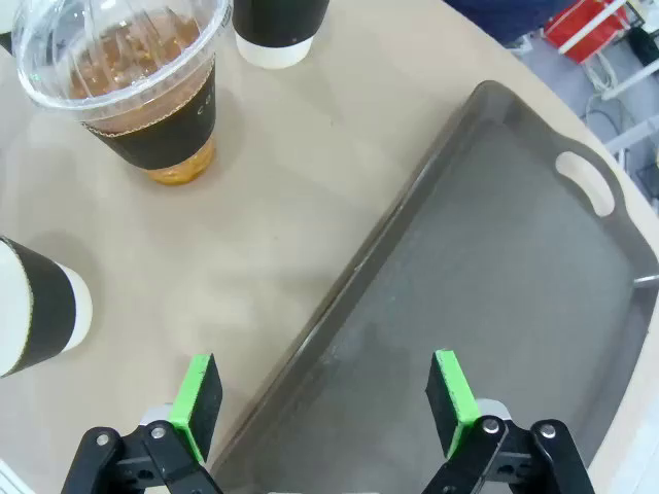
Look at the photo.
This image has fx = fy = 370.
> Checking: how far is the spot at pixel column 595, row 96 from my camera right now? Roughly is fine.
157 cm
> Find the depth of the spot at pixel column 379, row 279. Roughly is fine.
26 cm
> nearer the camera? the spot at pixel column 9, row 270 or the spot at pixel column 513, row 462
the spot at pixel column 513, row 462
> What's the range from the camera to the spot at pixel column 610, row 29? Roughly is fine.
121 cm
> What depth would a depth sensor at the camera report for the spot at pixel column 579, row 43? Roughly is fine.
143 cm
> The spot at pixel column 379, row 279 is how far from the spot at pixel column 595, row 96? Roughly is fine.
215 cm
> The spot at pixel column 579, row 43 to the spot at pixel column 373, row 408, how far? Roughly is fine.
215 cm
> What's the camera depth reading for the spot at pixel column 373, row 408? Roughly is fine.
25 cm
